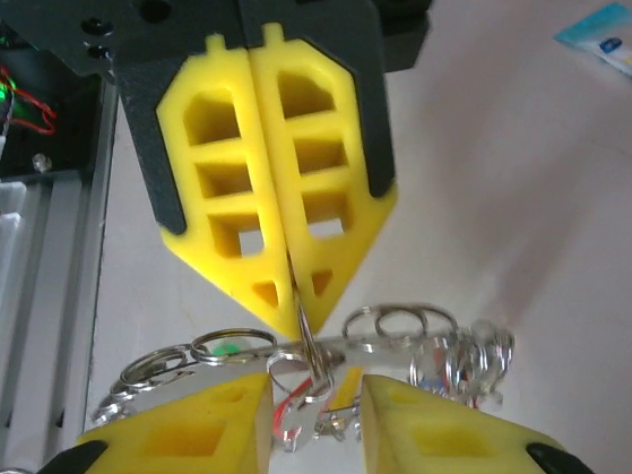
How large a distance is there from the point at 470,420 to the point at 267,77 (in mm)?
72

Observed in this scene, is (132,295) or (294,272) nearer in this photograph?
(294,272)

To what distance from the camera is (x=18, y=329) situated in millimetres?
280

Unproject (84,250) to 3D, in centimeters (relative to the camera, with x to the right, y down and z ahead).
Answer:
(-16.3, 1.0, 31.0)

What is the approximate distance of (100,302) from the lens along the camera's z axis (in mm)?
289

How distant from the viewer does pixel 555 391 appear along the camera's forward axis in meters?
0.261

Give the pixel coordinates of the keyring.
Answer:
[405,329]

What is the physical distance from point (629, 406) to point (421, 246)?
15.2cm

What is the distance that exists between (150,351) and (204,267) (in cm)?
20.4

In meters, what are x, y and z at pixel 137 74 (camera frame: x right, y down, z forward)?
(-0.035, -0.032, 0.086)

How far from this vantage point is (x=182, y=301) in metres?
0.289

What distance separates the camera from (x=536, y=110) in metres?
0.381

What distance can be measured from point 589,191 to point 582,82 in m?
0.128

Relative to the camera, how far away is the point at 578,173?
346mm

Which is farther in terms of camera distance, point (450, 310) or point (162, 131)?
point (450, 310)

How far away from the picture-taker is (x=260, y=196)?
0.092 meters

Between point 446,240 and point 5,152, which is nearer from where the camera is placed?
point 446,240

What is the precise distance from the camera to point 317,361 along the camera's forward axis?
0.361 ft
